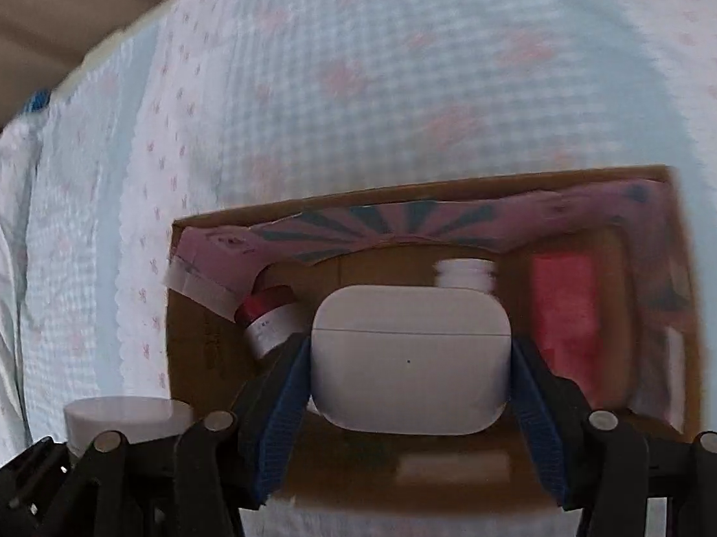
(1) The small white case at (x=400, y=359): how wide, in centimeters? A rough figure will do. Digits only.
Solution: 5
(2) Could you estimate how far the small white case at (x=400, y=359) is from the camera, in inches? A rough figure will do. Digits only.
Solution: 4
